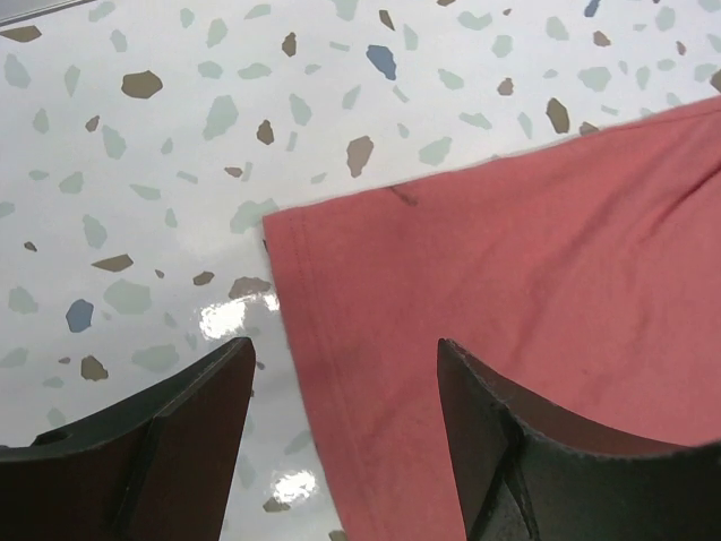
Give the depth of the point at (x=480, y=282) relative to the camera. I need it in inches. Around 9.3 inches.
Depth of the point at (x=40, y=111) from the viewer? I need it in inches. Somewhere near 8.4 inches.
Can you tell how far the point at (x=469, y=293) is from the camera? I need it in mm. Somewhere near 235 millimetres.
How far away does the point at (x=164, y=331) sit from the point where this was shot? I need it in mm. Roughly 217 millimetres.
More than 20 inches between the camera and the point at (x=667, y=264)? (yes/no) no
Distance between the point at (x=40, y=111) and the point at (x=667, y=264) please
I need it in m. About 0.342 metres.
